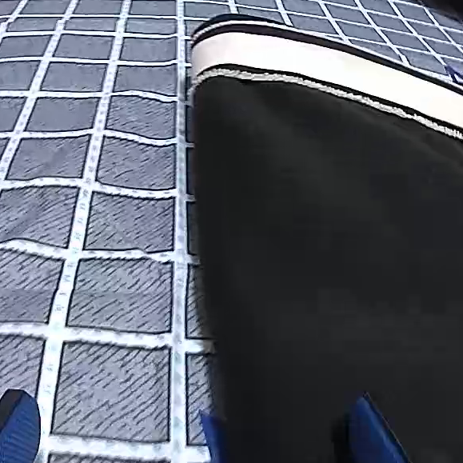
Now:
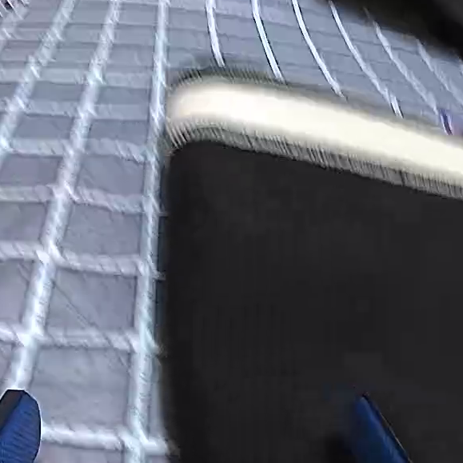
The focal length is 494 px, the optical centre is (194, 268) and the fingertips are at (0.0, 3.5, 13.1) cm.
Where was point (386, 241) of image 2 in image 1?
[400, 170]
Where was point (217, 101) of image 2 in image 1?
[237, 43]
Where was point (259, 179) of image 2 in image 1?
[279, 113]
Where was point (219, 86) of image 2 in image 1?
[237, 29]
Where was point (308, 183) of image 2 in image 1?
[325, 120]
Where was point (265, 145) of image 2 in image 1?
[284, 82]
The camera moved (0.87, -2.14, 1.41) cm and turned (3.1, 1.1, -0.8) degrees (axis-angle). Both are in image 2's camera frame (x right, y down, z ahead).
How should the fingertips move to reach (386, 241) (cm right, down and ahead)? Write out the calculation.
In image 1: (400, 170)
Lens distortion: too large to triangulate
Depth ≈ 19.3 cm
Right of the camera ≈ 7.9 cm
Down from the camera ≈ -1.1 cm
Offset = (right, down, depth) - fingertips = (7.9, -1.1, 19.3) - (0.0, 3.5, 13.1) = (7.9, -4.6, 6.2) cm
If I closed now, would that point be between the fingertips? no
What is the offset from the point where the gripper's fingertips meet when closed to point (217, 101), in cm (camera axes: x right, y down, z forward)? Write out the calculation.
In image 1: (237, 43)
Lens distortion: too large to triangulate
Depth ≈ 22.2 cm
Right of the camera ≈ 1.1 cm
Down from the camera ≈ -7.8 cm
Offset = (right, down, depth) - fingertips = (1.1, -7.8, 22.2) - (0.0, 3.5, 13.1) = (1.1, -11.3, 9.1) cm
If I closed now, would that point be between the fingertips? no
